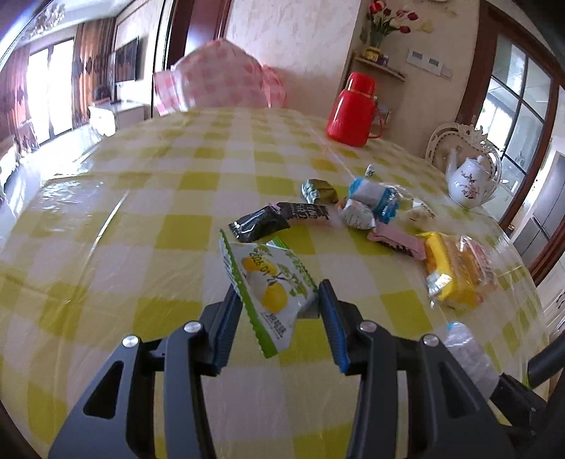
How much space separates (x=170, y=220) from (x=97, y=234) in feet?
0.306

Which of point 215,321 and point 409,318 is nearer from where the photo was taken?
point 215,321

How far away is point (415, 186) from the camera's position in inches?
18.89

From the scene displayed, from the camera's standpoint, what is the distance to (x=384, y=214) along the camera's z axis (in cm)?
28.2

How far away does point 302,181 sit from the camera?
35.1cm

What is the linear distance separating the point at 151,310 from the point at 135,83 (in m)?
3.499

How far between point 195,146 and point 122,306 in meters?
0.348

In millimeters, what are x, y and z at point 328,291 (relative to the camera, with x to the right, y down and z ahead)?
(23, 29, 102)

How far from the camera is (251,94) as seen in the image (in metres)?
1.024

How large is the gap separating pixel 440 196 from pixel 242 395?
0.634 m

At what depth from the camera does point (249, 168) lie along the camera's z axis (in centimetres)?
35.3

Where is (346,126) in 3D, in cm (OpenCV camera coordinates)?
(19.2, -31.6, 57.6)

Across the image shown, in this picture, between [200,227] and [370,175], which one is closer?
[200,227]

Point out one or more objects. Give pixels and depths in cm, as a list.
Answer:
- green-and-white lemon packet (270, 286): 9.6 cm
- table (117, 226): 19.6 cm

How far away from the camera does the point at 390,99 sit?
1094 mm

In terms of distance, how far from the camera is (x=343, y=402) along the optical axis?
118 mm

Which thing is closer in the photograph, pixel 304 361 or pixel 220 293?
pixel 304 361

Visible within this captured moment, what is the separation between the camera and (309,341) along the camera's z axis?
0.154 m
